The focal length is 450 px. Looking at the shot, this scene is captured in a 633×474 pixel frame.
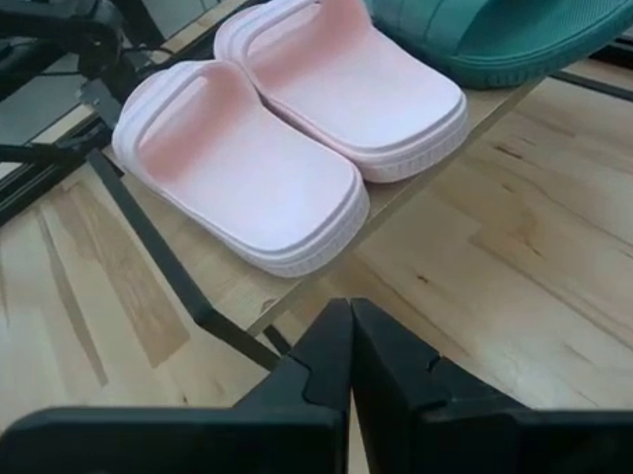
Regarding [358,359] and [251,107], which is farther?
[251,107]

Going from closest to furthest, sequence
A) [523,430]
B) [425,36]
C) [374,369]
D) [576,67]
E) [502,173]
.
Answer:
[523,430], [374,369], [425,36], [502,173], [576,67]

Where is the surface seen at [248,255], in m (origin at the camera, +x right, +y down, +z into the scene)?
(-0.036, 0.010, 0.239)

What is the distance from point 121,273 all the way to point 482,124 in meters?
0.418

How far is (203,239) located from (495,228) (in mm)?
251

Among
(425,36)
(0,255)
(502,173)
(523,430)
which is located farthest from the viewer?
(0,255)

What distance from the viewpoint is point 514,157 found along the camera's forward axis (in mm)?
432

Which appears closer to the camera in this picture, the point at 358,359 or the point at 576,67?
the point at 358,359

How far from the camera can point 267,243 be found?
23.0 cm

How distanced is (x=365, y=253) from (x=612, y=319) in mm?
197

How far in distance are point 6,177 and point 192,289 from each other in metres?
0.647

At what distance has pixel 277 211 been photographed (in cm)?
23.9

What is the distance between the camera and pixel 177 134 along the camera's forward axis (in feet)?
0.939

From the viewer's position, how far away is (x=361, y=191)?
0.771ft

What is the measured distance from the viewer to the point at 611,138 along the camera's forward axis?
41.1 centimetres

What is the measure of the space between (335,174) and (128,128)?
0.148 metres

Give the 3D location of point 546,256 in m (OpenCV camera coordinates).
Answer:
(0.183, 0.016, 0.366)

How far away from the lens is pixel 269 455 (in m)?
0.036

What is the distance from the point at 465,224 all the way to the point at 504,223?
3.2cm

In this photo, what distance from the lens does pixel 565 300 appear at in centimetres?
34.1

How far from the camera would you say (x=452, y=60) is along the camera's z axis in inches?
10.94

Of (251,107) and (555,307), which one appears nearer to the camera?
(251,107)

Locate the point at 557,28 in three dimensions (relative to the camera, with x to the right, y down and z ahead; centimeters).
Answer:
(13.7, -11.8, 25.9)
